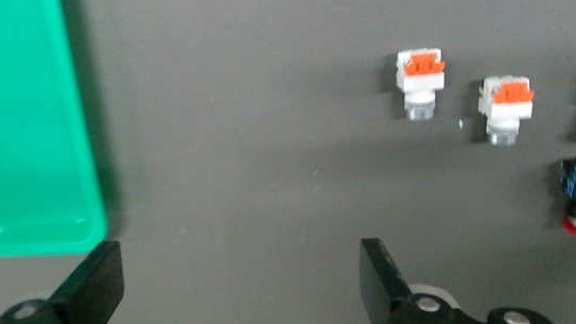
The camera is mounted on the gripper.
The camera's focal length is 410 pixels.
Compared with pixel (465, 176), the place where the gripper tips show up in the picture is lower.
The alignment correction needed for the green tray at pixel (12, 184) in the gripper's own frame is 276 mm left and 44 mm down.
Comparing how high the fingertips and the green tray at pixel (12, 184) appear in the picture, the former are lower.
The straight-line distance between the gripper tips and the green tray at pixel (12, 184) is 400 mm.
